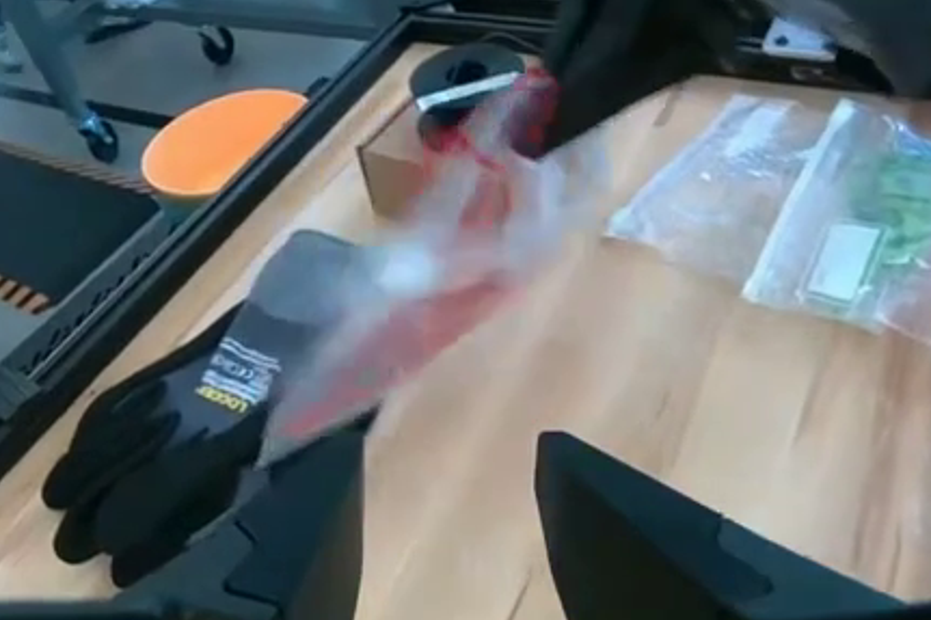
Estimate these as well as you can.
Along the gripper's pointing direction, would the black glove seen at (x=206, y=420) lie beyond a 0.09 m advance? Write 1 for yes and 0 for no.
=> 1
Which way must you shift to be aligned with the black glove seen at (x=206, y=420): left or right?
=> In the photo, the black glove seen at (x=206, y=420) is found to the left of the gripper.
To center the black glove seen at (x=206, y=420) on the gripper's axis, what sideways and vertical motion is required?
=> To center the black glove seen at (x=206, y=420) on the tool axis, the gripper moves 0.108 m left and 0.104 m down.
